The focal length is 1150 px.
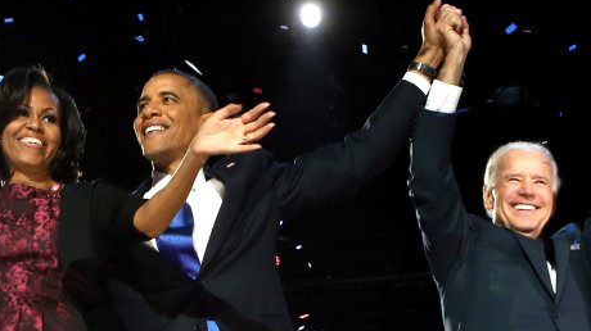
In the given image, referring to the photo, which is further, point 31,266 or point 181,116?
point 181,116

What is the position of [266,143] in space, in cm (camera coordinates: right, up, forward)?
(-19, 15, 764)

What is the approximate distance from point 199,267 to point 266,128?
16.0 inches

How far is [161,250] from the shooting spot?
98.2 inches

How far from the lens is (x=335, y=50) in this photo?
6633 mm

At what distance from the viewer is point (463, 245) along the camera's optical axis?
2.74 metres

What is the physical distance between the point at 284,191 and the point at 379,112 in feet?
1.08

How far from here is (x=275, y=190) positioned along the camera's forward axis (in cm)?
264

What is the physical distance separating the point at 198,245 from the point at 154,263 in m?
0.11

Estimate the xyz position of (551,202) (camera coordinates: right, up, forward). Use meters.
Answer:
(0.63, -0.09, 2.84)

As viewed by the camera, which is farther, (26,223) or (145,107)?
(145,107)

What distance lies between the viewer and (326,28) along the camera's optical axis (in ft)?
21.0

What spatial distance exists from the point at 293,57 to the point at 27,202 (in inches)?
173

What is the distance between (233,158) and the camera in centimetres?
264

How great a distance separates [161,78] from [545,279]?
3.40 ft

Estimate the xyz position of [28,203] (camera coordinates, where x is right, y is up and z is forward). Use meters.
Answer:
(-0.55, -0.08, 2.38)

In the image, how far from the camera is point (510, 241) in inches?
107

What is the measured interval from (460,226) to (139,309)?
80 centimetres

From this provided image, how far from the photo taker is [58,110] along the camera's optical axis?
2595mm

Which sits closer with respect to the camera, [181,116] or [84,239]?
[84,239]

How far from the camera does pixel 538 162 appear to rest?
9.32 feet
